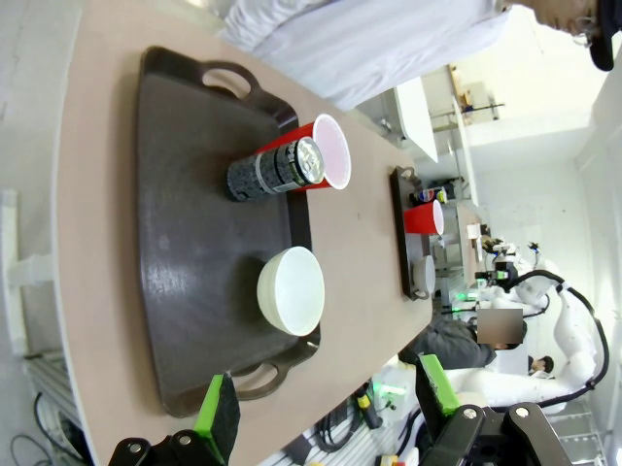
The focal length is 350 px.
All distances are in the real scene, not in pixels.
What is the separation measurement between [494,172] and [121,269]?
16.620ft

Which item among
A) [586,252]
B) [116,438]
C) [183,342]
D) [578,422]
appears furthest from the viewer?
[586,252]

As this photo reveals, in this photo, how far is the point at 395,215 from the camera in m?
0.98

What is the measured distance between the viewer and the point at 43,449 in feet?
2.14

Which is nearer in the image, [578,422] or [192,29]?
[192,29]

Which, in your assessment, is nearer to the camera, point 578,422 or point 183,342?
point 183,342

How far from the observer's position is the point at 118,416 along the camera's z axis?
0.26 metres

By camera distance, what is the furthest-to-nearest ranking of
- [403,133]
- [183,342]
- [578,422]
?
[578,422] → [403,133] → [183,342]

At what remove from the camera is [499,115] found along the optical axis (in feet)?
11.99

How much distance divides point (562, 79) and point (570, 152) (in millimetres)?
1037

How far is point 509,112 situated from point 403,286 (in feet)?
12.14

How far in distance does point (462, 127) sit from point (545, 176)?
1.53m

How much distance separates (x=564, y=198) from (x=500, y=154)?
46.17 inches

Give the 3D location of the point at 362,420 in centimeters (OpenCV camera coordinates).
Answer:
(15.6, 55.4, 96.6)

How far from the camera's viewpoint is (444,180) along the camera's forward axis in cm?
465.0

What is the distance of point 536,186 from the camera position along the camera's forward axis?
13.517 ft

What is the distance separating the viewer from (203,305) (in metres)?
0.37

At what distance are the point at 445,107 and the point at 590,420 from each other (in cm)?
433.9

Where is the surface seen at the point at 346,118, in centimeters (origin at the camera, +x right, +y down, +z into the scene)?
(8.1, -27.1, 76.8)

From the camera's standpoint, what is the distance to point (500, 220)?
4426 millimetres

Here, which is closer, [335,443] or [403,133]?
[335,443]

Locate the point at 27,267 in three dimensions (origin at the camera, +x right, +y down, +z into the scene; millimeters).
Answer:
(-696, 71, 667)

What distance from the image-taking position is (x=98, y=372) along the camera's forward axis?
0.25m
